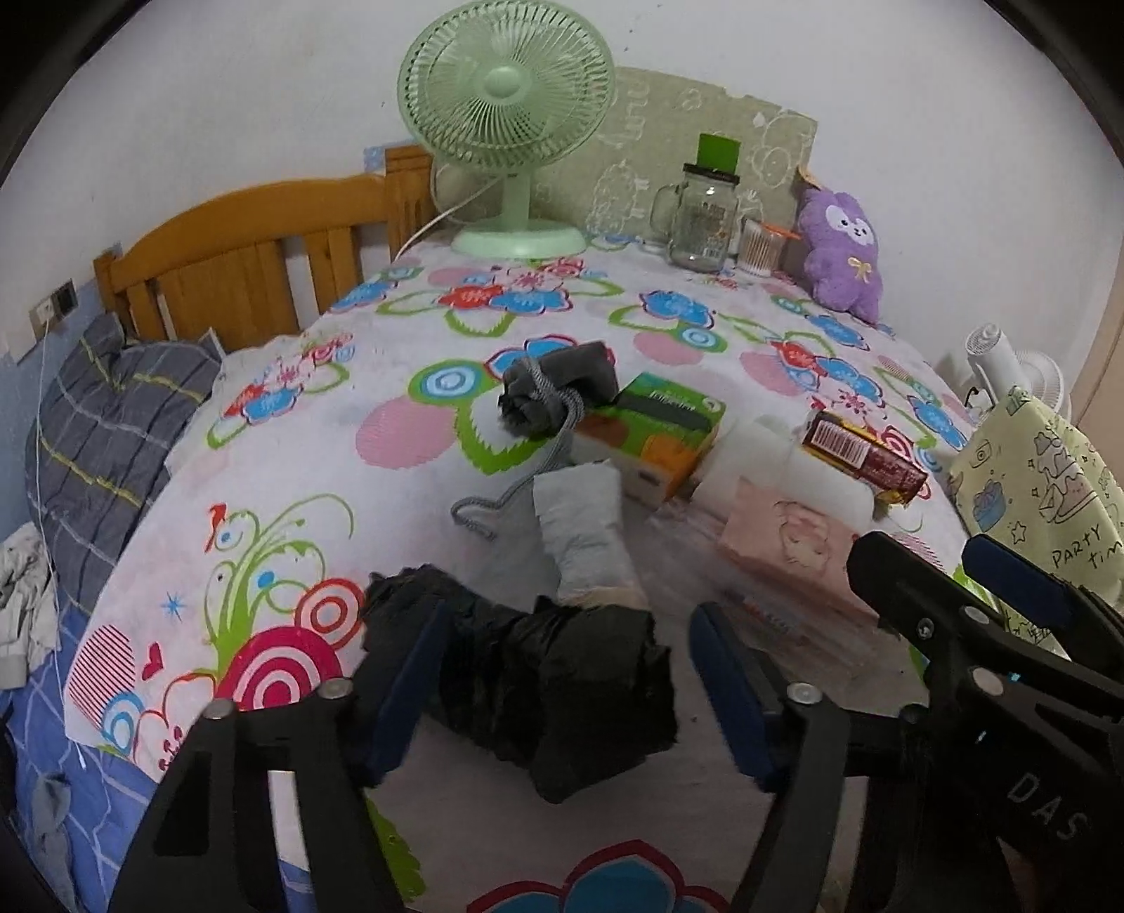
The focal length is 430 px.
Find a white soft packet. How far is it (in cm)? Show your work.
Location: (583, 534)
Opposite edges: (545, 552), (622, 535)
Span in the image = √((622 - 545)² + (552 - 535)²) = 79 px
Physical span ≈ 3.0 cm
Depth = focal length × physical span / span in the image = 430 × 3.0 / 79 = 16.3 cm
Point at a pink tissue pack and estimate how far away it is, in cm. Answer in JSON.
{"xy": [780, 555], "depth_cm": 14.1}
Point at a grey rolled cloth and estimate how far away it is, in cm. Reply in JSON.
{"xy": [555, 393], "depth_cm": 19.7}
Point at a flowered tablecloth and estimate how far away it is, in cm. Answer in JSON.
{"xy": [393, 435], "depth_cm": 21.4}
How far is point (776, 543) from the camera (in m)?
0.145
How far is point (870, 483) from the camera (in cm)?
18.4
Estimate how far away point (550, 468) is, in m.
0.206
